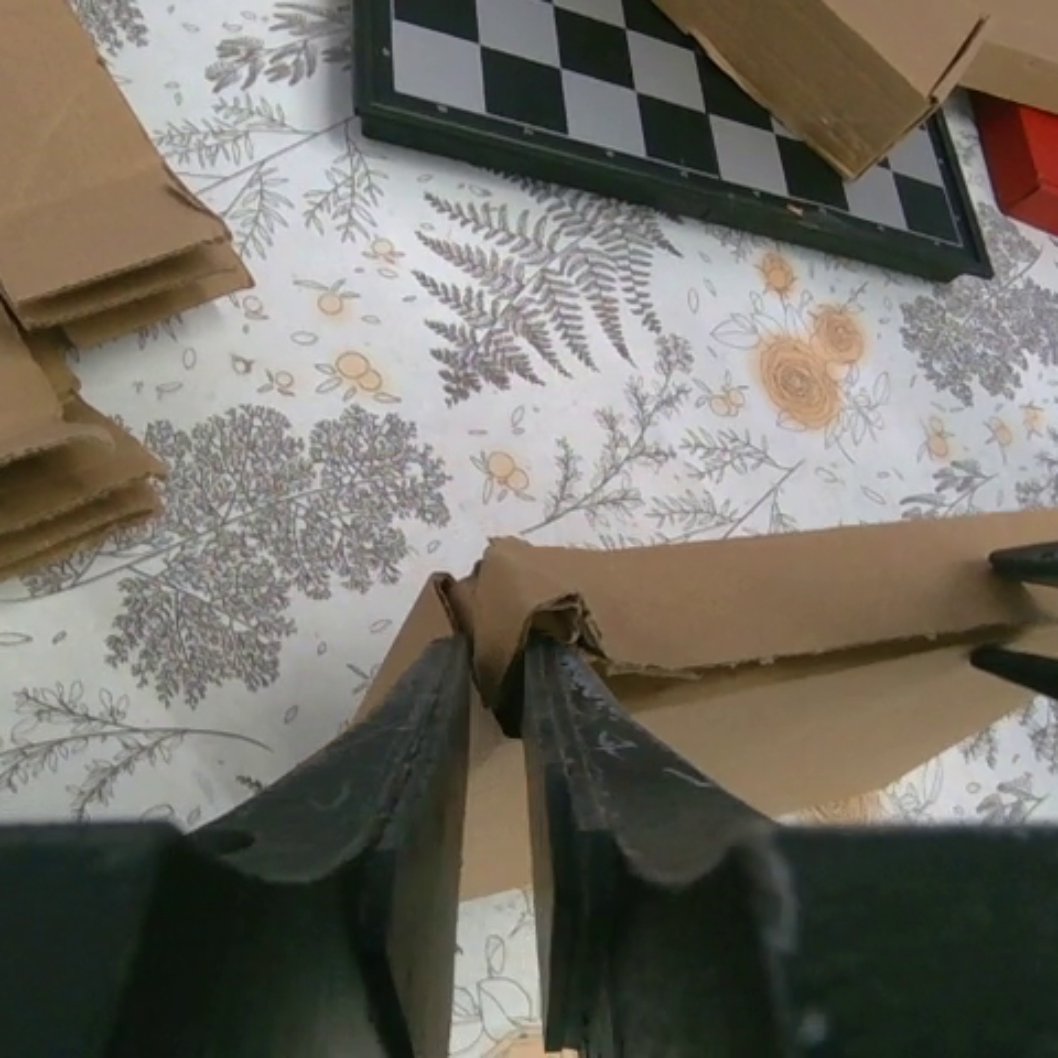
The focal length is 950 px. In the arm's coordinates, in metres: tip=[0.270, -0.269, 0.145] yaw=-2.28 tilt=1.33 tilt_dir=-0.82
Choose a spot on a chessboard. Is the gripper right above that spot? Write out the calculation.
Chessboard: pixel (556, 89)
Where the gripper would land: (497, 658)
Offset right in the image: about 0.069 m
Offset up in the image: about 0.276 m
Image right, in the arm's axes = (cos(yaw), sin(yaw)) = (cos(-2.28), sin(-2.28)) = (-0.651, -0.759)
Image up, in the arm's axes = (-sin(yaw), cos(yaw)) = (0.759, -0.651)
Move = offset right * image right + offset up * image up = 0.069 * (-0.651, -0.759) + 0.276 * (0.759, -0.651) = (0.165, -0.232) m
Target = tip + move = (0.270, -0.269) + (0.165, -0.232) = (0.435, -0.501) m
Distance to move = sqrt(0.165^2 + (-0.232)^2) = 0.285 m
Lined up (within 0.02 m)? 0.285 >= 0.02, so no
